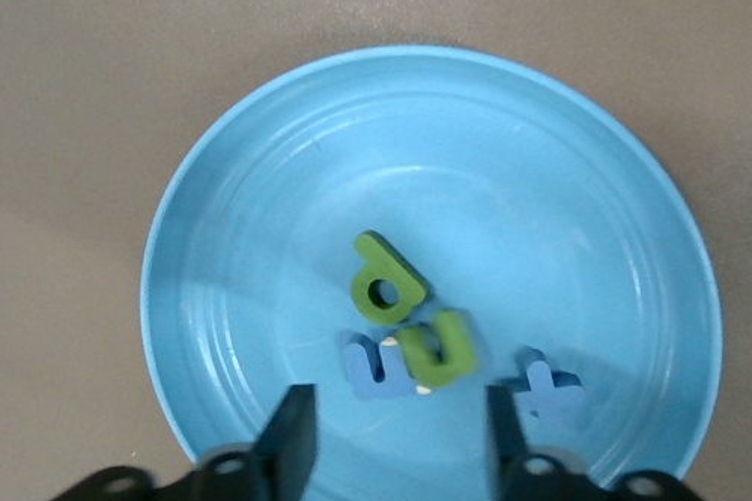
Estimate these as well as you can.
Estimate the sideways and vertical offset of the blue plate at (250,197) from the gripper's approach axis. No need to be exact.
left 6 centimetres and up 6 centimetres
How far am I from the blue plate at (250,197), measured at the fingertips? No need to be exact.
approximately 10 centimetres
